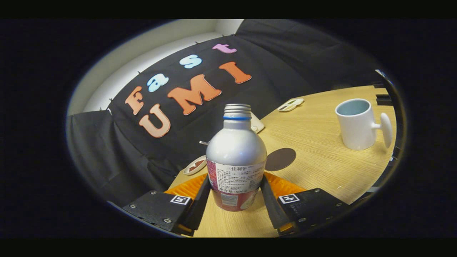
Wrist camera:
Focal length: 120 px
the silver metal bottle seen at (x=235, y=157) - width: 58 mm
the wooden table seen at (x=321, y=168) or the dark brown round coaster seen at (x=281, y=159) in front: The wooden table
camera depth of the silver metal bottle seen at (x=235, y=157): 97 mm
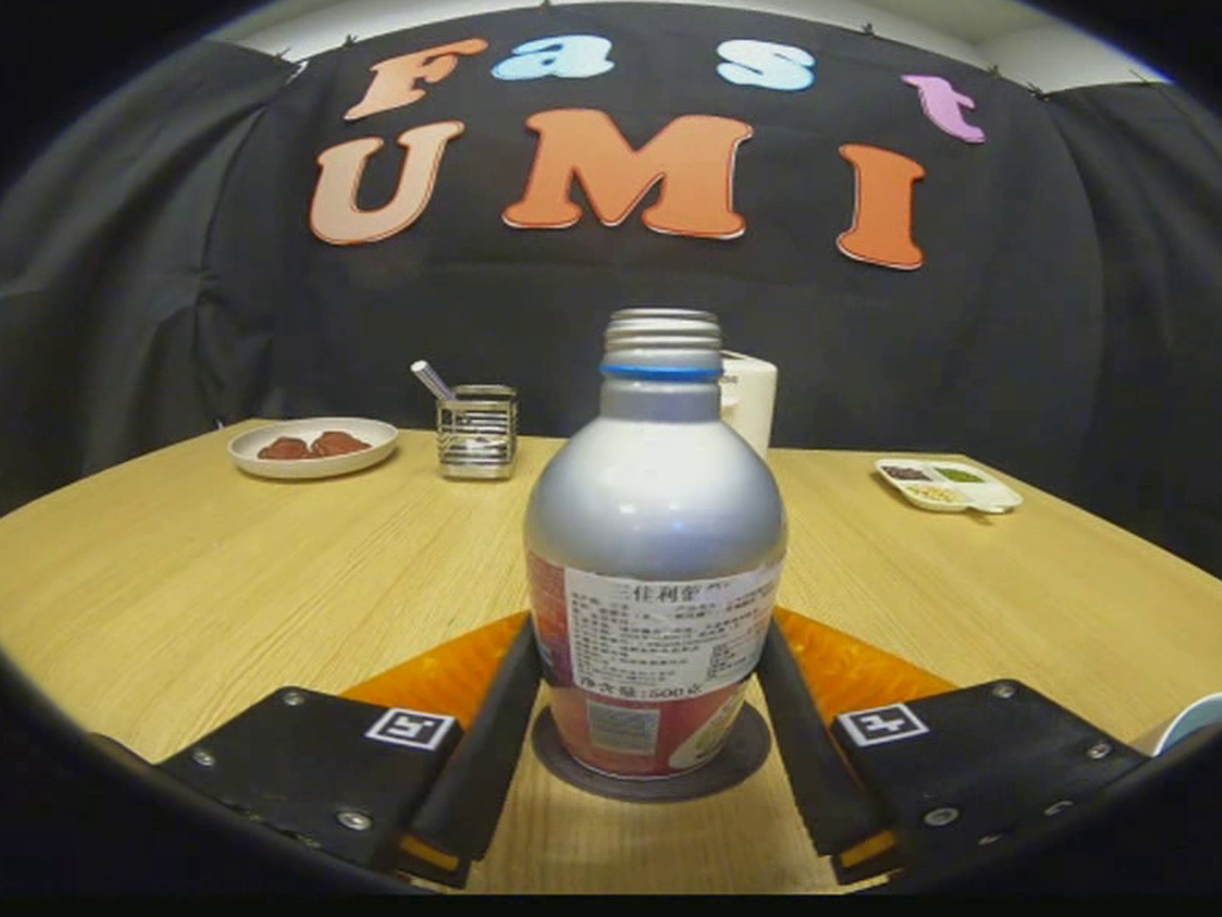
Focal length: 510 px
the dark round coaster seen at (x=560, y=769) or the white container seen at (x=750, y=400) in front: The dark round coaster
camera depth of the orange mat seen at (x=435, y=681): 99 mm
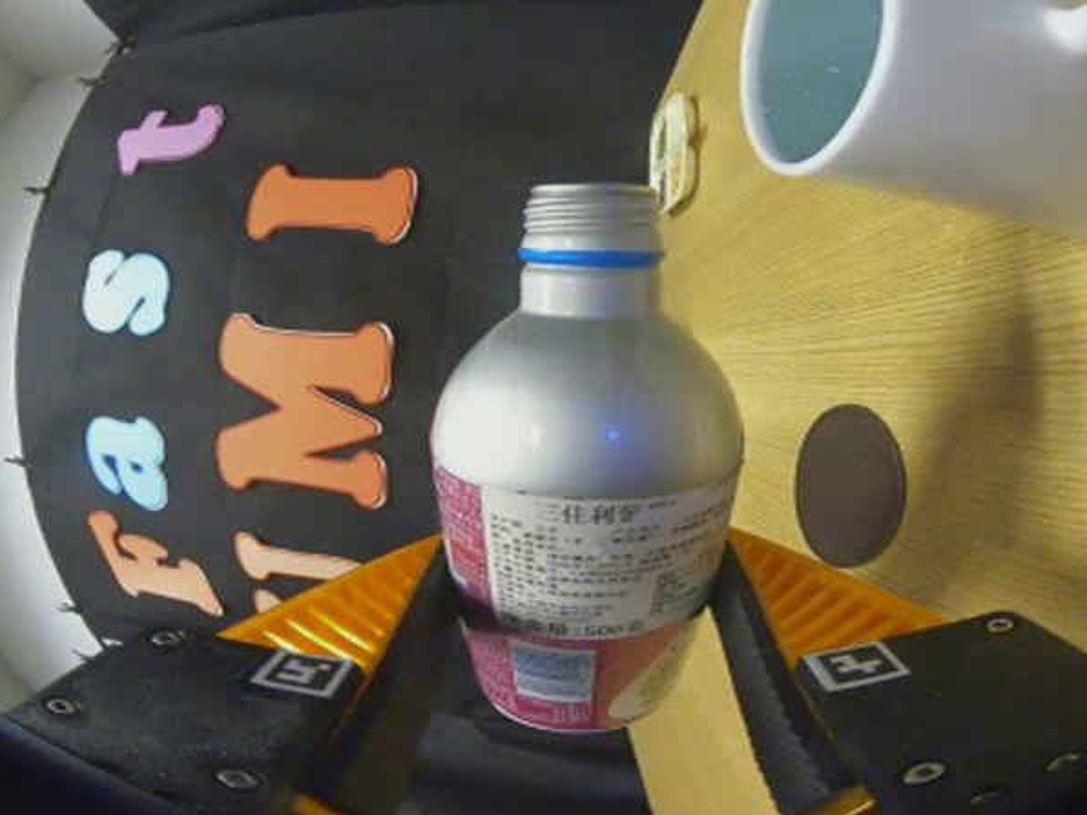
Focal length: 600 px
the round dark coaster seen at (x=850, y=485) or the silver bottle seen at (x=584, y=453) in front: The silver bottle
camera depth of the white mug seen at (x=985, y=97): 79 mm
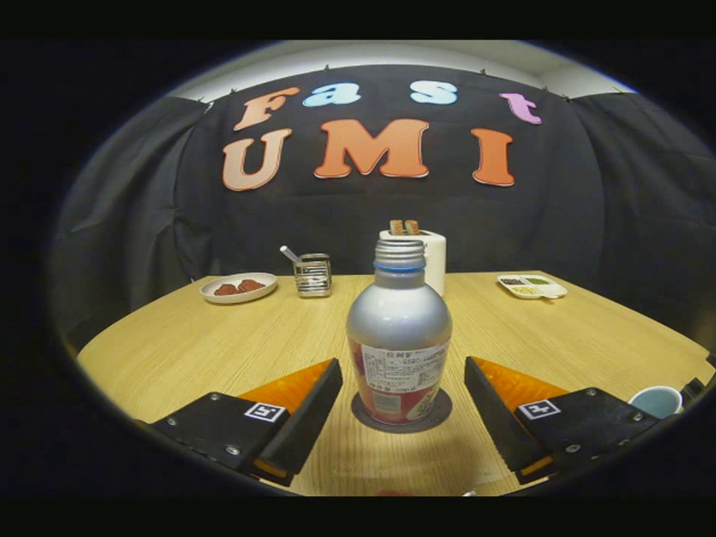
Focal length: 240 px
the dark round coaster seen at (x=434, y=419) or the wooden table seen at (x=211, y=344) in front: The dark round coaster
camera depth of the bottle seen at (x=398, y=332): 140 mm
